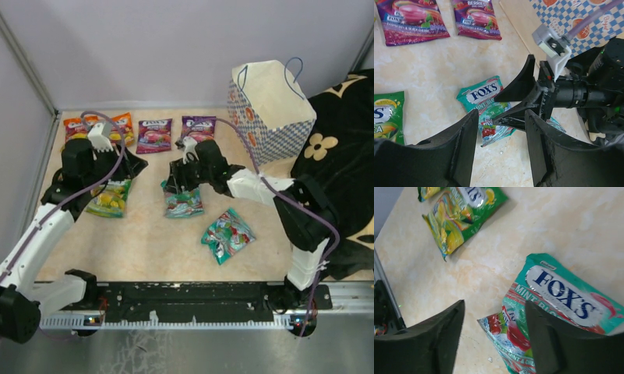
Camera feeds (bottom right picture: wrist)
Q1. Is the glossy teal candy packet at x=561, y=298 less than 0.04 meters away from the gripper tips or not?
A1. No.

